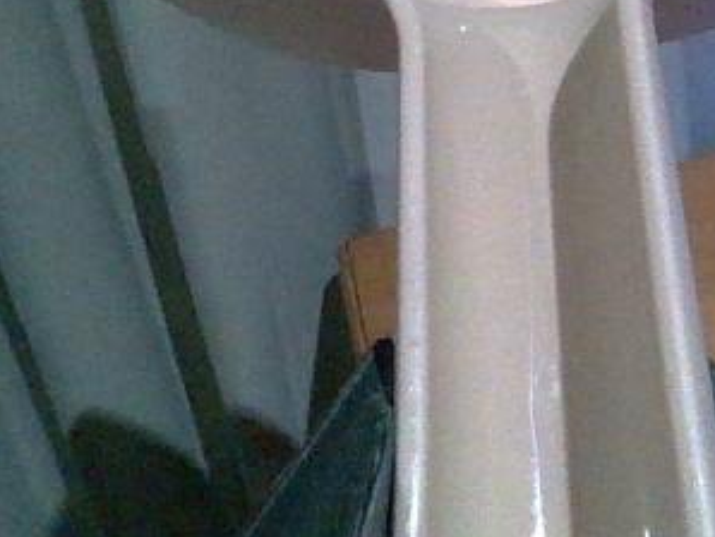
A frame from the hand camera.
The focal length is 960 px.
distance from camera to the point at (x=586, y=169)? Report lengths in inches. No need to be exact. 4 in
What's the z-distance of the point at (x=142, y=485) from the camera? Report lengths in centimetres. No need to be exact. 89 cm
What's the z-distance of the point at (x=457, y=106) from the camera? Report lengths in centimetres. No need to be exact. 11 cm
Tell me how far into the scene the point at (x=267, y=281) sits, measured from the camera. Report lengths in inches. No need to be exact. 32 in
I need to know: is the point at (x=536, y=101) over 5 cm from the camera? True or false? true
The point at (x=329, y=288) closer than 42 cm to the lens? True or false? false
